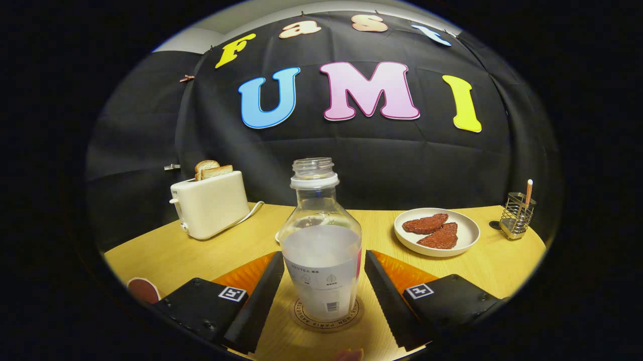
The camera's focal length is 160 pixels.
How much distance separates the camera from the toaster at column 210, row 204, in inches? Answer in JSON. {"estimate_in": 13.2}
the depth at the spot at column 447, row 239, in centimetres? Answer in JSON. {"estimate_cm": 23.6}
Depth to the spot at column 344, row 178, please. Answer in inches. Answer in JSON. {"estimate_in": 22.6}
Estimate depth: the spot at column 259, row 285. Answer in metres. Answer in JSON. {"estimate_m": 0.083}
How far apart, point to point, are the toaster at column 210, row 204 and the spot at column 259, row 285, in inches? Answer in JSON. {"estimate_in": 13.9}
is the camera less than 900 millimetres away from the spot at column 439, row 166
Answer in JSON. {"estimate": true}
